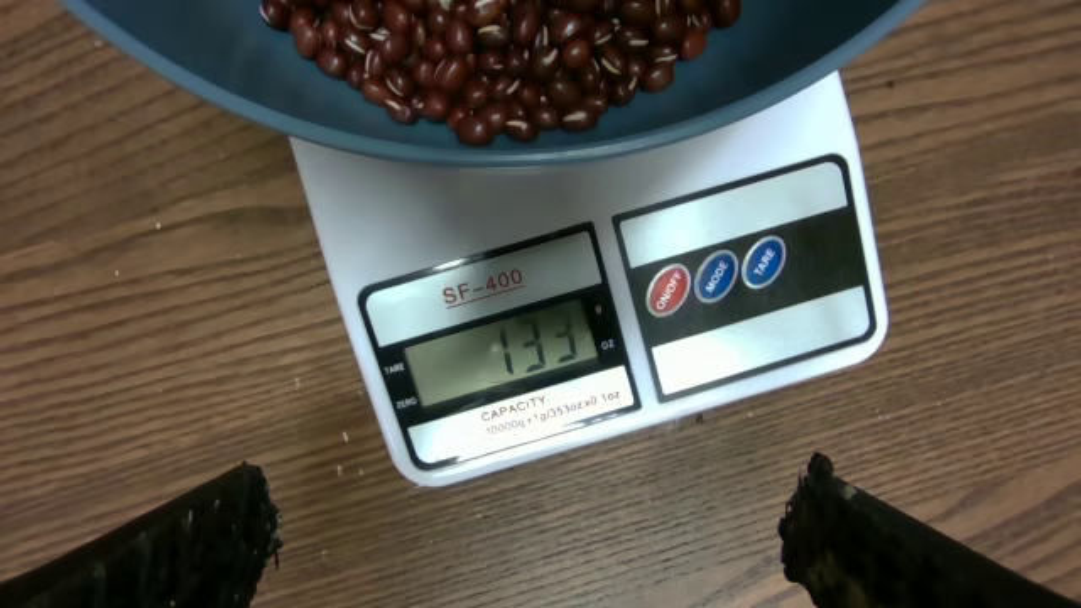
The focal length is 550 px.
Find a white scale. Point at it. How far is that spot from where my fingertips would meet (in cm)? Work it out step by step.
Where the fingertips would meet: pixel (537, 499), depth ≈ 9.5 cm
White scale: pixel (580, 301), depth ≈ 15.5 cm
Forward = object depth − fingertip depth = 15.5 − 9.5 = 6.0 cm
Right of the fingertips ≈ 1.1 cm
Down from the fingertips ≈ -3.5 cm
Distance = √(forward² + right² + down²) = √(6.0² + 1.1² + (-3.5)²) = 7.0 cm
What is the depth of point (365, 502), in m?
0.174
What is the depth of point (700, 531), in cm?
17.8
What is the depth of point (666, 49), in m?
0.126
